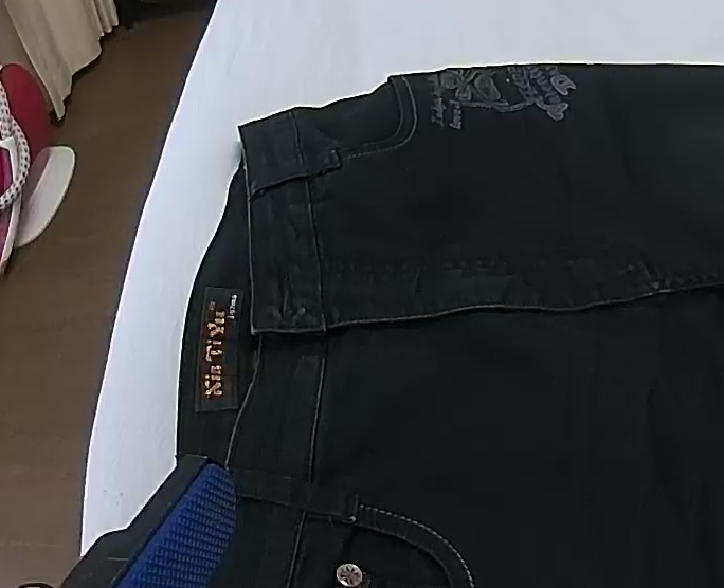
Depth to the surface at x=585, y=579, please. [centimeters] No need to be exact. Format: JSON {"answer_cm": 23}
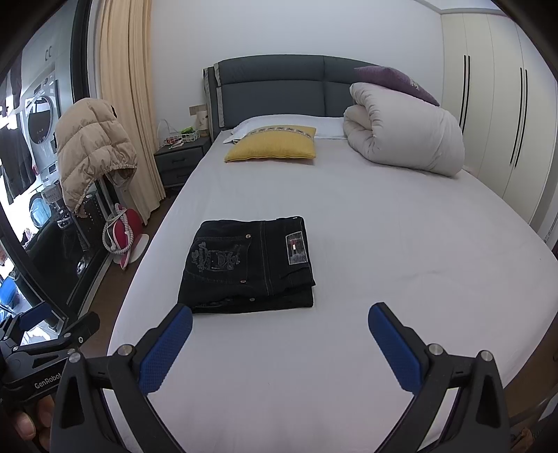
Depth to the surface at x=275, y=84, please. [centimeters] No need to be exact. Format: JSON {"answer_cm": 143}
